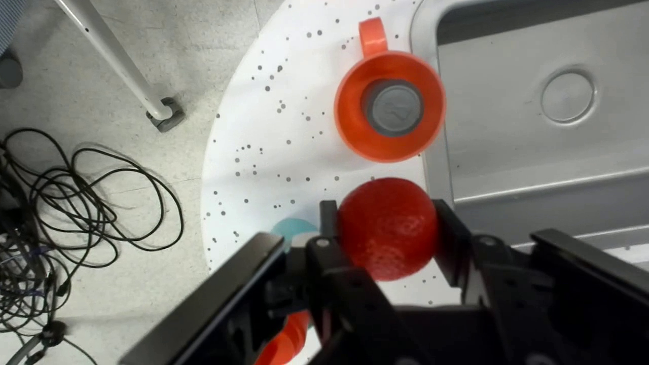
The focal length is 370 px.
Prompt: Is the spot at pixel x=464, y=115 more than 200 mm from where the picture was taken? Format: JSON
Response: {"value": true}

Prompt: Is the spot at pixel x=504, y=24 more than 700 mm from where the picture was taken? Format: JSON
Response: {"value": false}

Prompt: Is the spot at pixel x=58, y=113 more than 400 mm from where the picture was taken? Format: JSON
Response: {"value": true}

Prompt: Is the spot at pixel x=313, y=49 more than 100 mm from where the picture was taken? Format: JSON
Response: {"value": true}

